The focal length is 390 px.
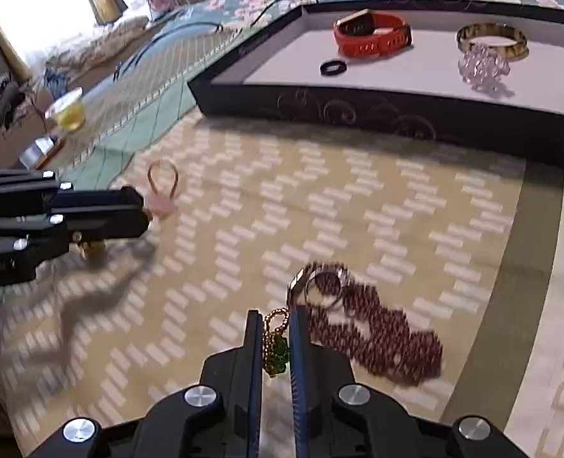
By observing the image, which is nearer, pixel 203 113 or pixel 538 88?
pixel 538 88

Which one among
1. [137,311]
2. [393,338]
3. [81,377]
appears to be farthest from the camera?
[137,311]

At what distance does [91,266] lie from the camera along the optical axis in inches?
8.90

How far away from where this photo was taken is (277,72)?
0.34 m

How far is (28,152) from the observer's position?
411 millimetres

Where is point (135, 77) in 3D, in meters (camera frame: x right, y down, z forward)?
(-0.202, -0.210, 0.484)

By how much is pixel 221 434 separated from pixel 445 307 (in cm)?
10.3

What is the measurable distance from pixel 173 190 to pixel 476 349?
0.21 metres

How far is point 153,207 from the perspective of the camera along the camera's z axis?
247mm

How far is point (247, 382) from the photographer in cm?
8.7

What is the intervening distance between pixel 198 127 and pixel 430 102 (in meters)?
0.19

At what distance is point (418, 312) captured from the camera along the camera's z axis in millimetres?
144

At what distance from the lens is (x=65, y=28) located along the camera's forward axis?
202.3 cm

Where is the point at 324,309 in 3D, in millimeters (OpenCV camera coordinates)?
(18, 33, 158)

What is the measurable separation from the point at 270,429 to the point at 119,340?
93 mm

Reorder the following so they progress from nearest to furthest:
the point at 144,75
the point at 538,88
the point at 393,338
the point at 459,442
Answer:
the point at 459,442 → the point at 393,338 → the point at 538,88 → the point at 144,75

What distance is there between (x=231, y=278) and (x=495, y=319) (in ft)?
0.40

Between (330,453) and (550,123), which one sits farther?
(550,123)

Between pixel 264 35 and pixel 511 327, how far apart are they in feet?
1.13

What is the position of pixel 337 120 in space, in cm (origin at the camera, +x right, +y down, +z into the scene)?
(3.6, -6.9, 24.2)

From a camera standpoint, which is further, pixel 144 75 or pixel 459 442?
pixel 144 75

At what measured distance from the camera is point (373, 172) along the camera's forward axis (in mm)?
207

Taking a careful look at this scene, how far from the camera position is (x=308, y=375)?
0.291ft
